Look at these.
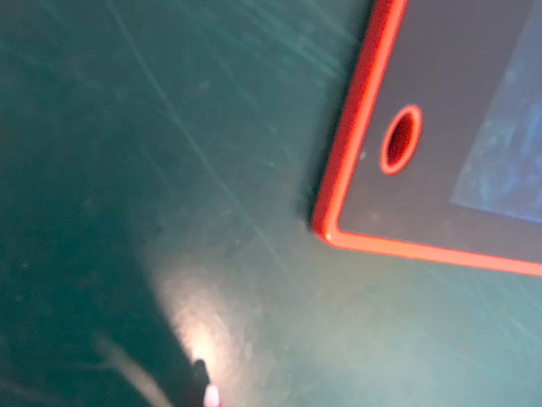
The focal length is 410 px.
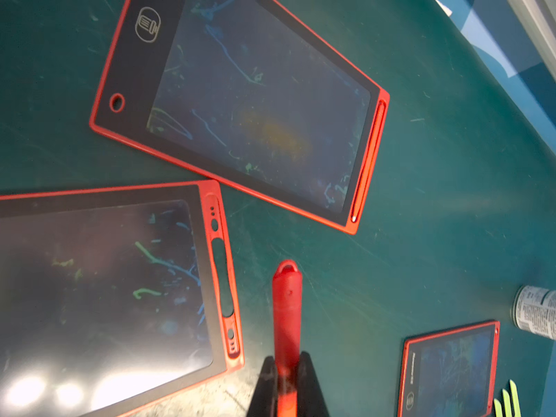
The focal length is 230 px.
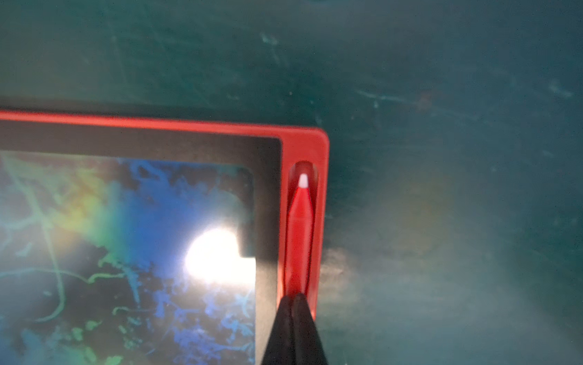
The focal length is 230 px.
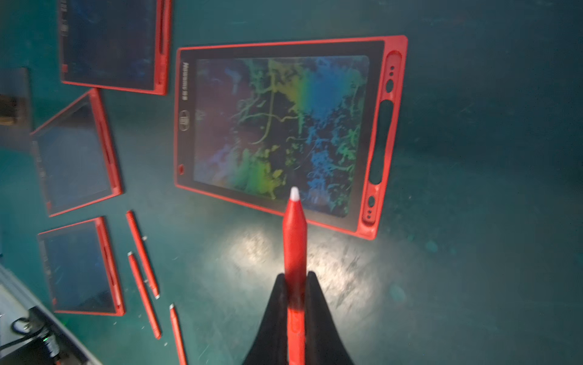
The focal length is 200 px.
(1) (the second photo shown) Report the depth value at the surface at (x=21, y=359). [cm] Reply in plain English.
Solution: Judging by eye, the surface at (x=21, y=359) is 13.1 cm from the camera.
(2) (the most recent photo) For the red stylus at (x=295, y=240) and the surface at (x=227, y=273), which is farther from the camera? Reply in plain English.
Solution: When the red stylus at (x=295, y=240) and the surface at (x=227, y=273) are compared by camera distance, the farther is the surface at (x=227, y=273).
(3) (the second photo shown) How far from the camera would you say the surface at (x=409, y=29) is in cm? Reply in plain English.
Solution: Judging by eye, the surface at (x=409, y=29) is 26.1 cm from the camera.
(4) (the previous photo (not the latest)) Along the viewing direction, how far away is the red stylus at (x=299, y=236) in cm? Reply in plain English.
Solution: The red stylus at (x=299, y=236) is at a depth of 8.0 cm.
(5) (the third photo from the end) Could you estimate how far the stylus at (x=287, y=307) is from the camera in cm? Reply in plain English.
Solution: The estimated depth of the stylus at (x=287, y=307) from the camera is 7.9 cm.
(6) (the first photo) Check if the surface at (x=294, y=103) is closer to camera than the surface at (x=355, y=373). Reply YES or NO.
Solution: YES.
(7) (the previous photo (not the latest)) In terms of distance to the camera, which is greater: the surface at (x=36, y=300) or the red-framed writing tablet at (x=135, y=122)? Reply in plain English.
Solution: Between the surface at (x=36, y=300) and the red-framed writing tablet at (x=135, y=122), the one lying at greater depth is the surface at (x=36, y=300).
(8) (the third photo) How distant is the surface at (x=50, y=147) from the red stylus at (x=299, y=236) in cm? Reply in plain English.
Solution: The surface at (x=50, y=147) lies at a distance from the red stylus at (x=299, y=236) of about 8.6 cm.
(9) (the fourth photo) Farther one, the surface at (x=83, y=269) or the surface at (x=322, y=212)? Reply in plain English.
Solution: From the camera's viewpoint, the farther of the surface at (x=83, y=269) and the surface at (x=322, y=212) is the surface at (x=83, y=269).
